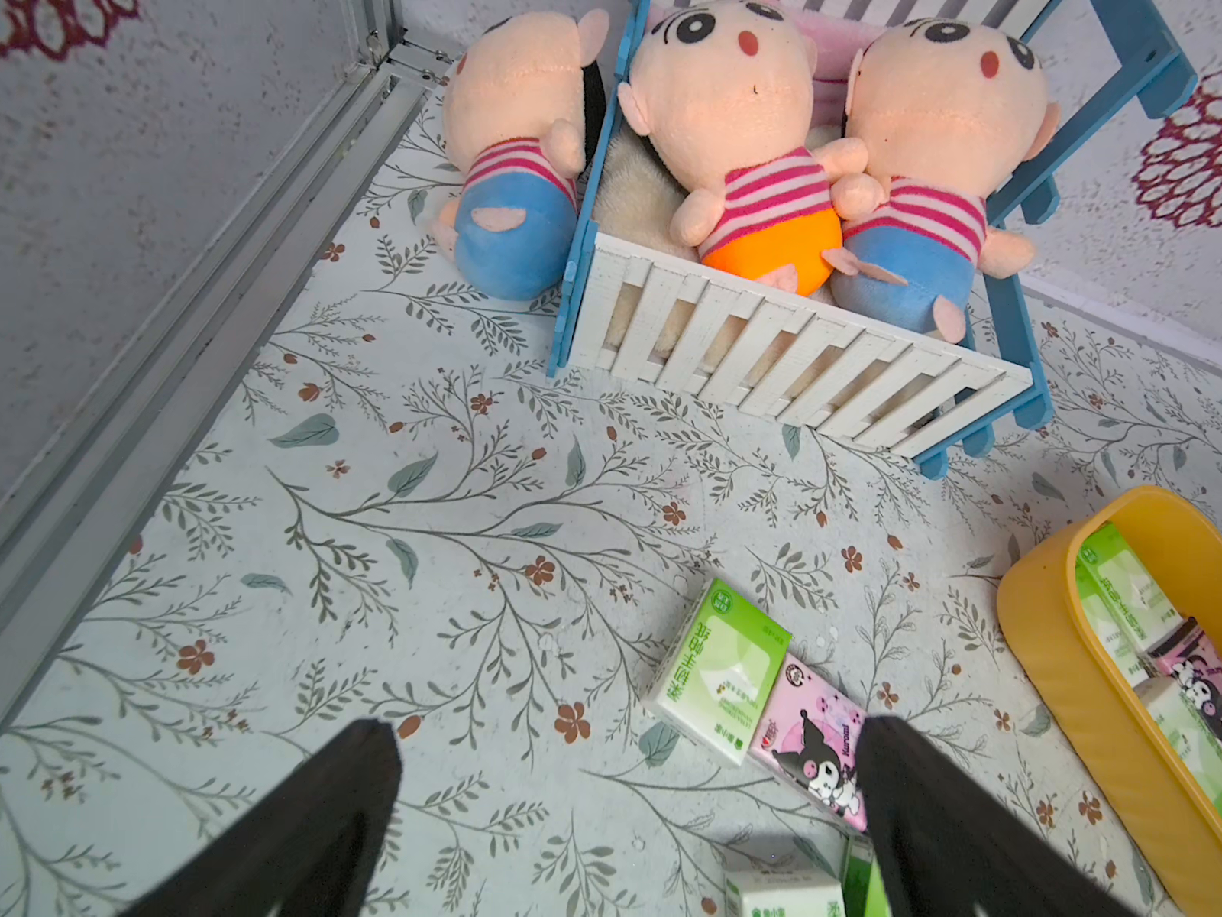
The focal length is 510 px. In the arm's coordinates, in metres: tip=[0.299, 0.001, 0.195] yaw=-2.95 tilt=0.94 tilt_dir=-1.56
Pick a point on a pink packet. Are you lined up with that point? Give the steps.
Pink packet: at (810, 720)
Going straight down, the gripper lands at: (550, 728)
Error right in the picture ≈ 0.133 m
Error up in the picture ≈ 0.002 m
Picture right, in the arm's axes = (cos(yaw), sin(yaw)) = (cos(-2.95), sin(-2.95)) = (-0.982, -0.190)
Picture up, in the arm's axes = (-sin(yaw), cos(yaw)) = (0.190, -0.982)
Move = error right × picture right + error up × picture up = 0.133 × (-0.982, -0.190) + 0.002 × (0.190, -0.982) = (-0.130, -0.027) m
Goal = tip + move = (0.299, 0.001) + (-0.130, -0.027) = (0.169, -0.026) m
Distance to move = √((-0.130)² + (-0.027)²) = 0.133 m
Lined up (within 0.02 m)? 0.133 ≥ 0.02, so no
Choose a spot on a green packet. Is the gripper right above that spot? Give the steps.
Green packet: at (719, 673)
Going straight down, the gripper lands at: (550, 728)
Error right in the picture ≈ 0.082 m
Error up in the picture ≈ 0.023 m
Picture right, in the arm's axes = (cos(yaw), sin(yaw)) = (cos(-2.95), sin(-2.95)) = (-0.982, -0.190)
Picture up, in the arm's axes = (-sin(yaw), cos(yaw)) = (0.190, -0.982)
Move = error right × picture right + error up × picture up = 0.082 × (-0.982, -0.190) + 0.023 × (0.190, -0.982) = (-0.076, -0.038) m
Goal = tip + move = (0.299, 0.001) + (-0.076, -0.038) = (0.223, -0.037) m
Distance to move = √((-0.076)² + (-0.038)²) = 0.085 m
Lined up (within 0.02 m)? 0.085 ≥ 0.02, so no
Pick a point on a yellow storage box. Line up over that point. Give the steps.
Yellow storage box: at (1213, 876)
Going straight down, the gripper lands at: (550, 728)
Error right in the picture ≈ 0.358 m
Error up in the picture ≈ -0.070 m
Picture right, in the arm's axes = (cos(yaw), sin(yaw)) = (cos(-2.95), sin(-2.95)) = (-0.982, -0.190)
Picture up, in the arm's axes = (-sin(yaw), cos(yaw)) = (0.190, -0.982)
Move = error right × picture right + error up × picture up = 0.358 × (-0.982, -0.190) + (-0.070) × (0.190, -0.982) = (-0.365, 0.001) m
Goal = tip + move = (0.299, 0.001) + (-0.365, 0.001) = (-0.066, 0.002) m
Distance to move = √((-0.365)² + 0.001²) = 0.365 m
Lined up before the move (within 0.02 m)? 0.365 ≥ 0.02, so no
